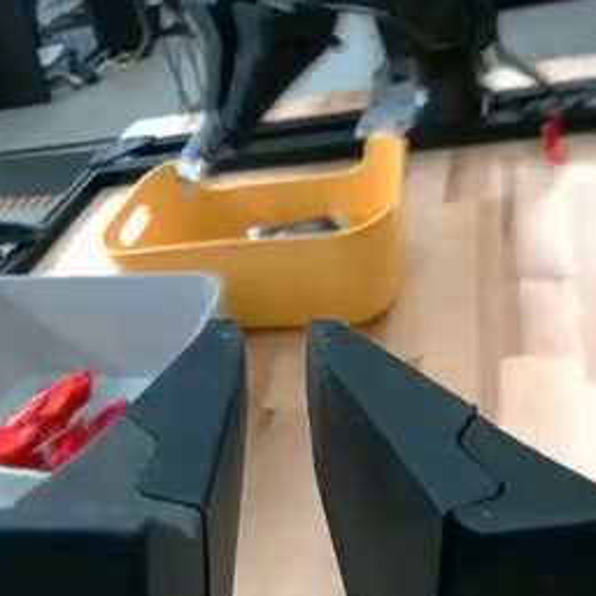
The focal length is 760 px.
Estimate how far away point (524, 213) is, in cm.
54.9
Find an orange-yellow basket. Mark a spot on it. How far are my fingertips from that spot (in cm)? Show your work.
Where the fingertips would meet: at (276, 350), depth ≈ 11.0 cm
Orange-yellow basket: at (271, 247), depth ≈ 45.7 cm
Forward = object depth - fingertip depth = 45.7 - 11.0 = 34.7 cm
Right of the fingertips ≈ 2.9 cm
Down from the fingertips ≈ -0.1 cm
Total distance = √(forward² + right² + down²) = √(34.7² + 2.9² + (-0.1)²) = 34.8 cm
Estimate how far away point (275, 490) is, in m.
0.391
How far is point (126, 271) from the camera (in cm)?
50.5
